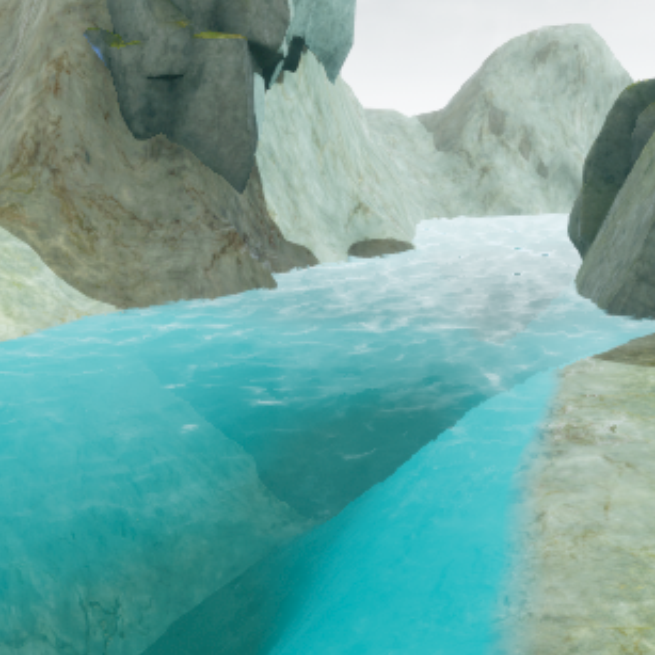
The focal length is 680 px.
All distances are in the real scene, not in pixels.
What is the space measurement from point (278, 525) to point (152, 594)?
3921 mm

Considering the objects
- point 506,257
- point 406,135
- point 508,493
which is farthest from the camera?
point 406,135

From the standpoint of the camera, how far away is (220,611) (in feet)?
46.5

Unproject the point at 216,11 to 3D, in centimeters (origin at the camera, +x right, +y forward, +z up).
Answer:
(-411, 2582, 1109)

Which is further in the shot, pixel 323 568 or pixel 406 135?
pixel 406 135

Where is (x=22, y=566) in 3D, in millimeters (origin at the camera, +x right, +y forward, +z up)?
(-6315, 13070, -4937)

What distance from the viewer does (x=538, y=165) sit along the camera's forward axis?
53.1 m

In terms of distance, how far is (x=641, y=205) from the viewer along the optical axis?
2023cm

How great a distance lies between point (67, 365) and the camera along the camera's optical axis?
684 inches

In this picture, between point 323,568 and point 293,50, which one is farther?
point 293,50

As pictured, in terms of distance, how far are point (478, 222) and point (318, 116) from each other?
19.8 meters

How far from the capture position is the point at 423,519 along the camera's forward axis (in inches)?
387

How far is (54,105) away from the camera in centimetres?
2422

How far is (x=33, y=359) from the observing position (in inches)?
663

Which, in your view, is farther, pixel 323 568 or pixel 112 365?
pixel 112 365

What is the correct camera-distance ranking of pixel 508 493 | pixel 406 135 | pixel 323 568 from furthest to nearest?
pixel 406 135 > pixel 323 568 > pixel 508 493

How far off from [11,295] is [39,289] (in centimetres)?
108

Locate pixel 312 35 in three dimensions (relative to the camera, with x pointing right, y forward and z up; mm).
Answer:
(-855, 32387, 12732)

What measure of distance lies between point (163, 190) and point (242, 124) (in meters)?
4.00

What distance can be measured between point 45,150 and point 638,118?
64.9ft

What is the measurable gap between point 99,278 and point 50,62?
9013 mm

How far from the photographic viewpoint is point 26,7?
98.1 ft

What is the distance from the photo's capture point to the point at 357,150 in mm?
36429
